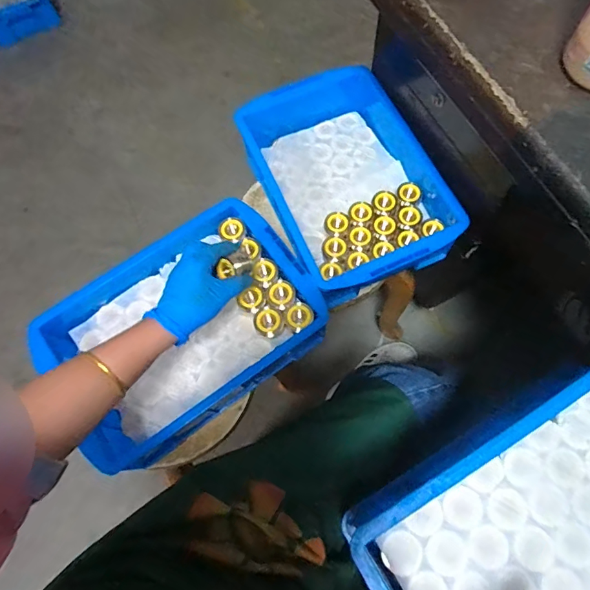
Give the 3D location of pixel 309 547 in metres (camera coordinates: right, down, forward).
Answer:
(0.016, 0.266, 0.445)

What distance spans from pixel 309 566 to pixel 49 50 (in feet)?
5.756

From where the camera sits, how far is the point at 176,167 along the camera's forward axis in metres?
1.321

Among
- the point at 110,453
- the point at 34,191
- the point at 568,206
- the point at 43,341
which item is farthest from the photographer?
the point at 34,191

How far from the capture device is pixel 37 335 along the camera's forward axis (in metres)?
0.581

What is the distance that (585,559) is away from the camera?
402 millimetres

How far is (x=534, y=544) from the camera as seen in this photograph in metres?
0.411

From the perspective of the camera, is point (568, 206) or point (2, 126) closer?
point (568, 206)

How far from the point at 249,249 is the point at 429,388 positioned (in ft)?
1.034

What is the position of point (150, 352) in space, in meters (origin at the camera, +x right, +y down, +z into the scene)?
(-0.149, 0.060, 0.447)

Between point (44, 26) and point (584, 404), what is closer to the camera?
point (584, 404)

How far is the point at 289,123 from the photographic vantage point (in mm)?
734

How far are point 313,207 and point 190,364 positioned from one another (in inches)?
12.44

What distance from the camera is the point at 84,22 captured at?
1511mm

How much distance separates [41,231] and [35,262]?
0.338 feet

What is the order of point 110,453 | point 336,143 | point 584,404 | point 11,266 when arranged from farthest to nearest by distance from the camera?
point 11,266, point 336,143, point 110,453, point 584,404

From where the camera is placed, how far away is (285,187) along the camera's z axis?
719 mm

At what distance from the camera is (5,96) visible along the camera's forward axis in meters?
1.432

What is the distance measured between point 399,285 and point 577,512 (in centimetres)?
44.2

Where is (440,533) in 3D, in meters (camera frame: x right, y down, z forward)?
(0.145, 0.238, 0.418)

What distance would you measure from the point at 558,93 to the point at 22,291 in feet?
4.385

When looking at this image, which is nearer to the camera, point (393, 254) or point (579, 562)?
point (579, 562)

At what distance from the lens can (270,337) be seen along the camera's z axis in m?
0.593
